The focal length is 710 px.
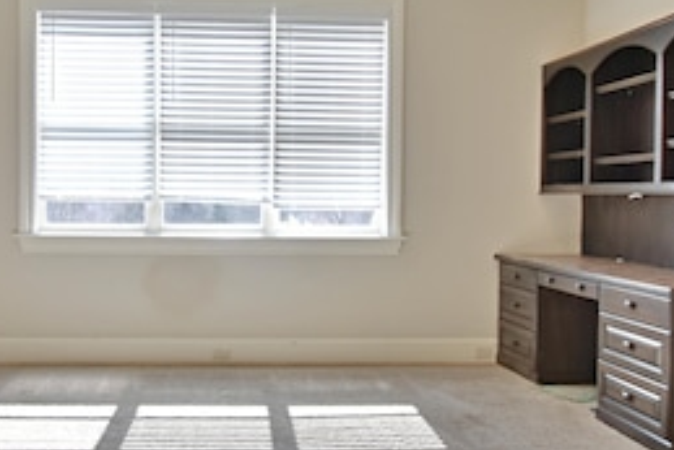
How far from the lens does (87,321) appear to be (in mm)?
4816

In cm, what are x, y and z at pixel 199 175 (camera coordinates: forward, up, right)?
(494, 35, -100)

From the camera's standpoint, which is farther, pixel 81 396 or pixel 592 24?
pixel 592 24

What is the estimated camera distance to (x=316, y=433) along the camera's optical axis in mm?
3625

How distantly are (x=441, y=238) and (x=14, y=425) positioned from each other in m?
3.08

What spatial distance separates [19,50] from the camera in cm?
466

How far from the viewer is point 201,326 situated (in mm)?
4951

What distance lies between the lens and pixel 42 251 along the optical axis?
186 inches

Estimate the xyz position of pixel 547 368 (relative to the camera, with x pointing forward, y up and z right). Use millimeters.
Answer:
(4776, -907, 1304)

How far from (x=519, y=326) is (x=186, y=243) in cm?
233

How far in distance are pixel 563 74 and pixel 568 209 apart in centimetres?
96

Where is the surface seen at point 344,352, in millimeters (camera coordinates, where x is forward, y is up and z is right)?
(5096, -893, 19)

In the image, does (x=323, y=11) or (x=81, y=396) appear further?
(x=323, y=11)

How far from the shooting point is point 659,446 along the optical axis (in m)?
3.55

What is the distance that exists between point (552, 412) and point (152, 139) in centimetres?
304

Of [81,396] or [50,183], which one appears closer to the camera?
[81,396]

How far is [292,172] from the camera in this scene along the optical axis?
5070 mm

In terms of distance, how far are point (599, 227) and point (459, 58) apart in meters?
1.52

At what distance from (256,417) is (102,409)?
85 centimetres

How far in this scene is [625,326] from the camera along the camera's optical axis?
12.6 feet

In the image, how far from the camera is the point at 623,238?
485 centimetres
